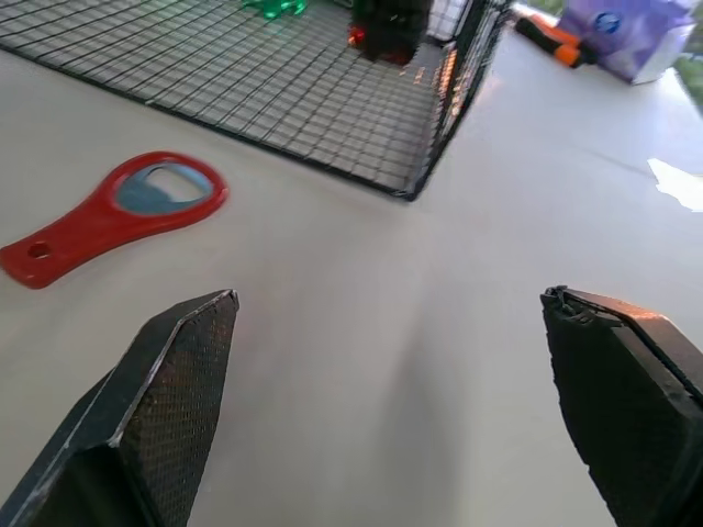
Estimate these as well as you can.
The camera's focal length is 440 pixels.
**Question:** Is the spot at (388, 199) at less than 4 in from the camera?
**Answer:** nope

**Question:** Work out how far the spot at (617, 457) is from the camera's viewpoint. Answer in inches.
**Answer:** 2.8

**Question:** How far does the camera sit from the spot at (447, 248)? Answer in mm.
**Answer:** 211

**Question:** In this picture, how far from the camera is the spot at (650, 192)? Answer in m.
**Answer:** 0.323

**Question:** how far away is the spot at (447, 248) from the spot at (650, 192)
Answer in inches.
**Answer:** 8.5

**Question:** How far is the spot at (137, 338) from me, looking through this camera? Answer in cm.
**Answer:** 7.1

